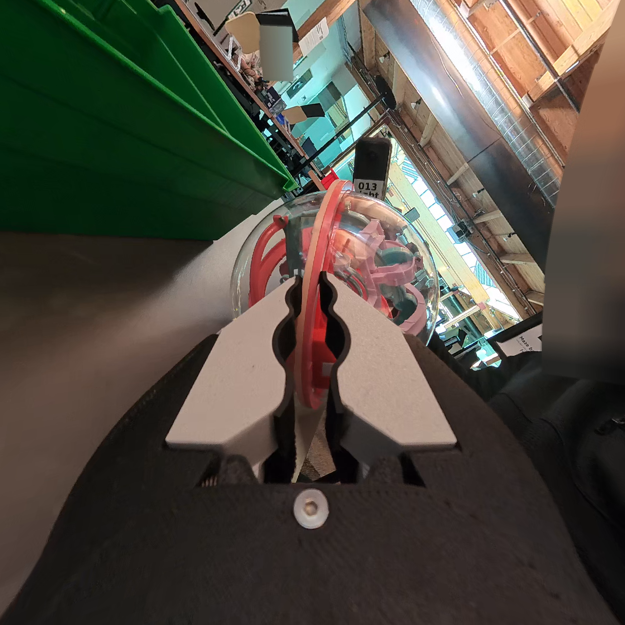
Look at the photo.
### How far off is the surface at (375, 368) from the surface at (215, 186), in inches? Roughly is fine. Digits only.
7

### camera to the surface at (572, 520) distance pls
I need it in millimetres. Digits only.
192

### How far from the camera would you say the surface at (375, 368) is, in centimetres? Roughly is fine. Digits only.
8

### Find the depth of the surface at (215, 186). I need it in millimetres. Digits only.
194

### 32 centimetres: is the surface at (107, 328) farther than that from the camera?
No.

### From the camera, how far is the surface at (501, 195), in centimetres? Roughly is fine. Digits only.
373

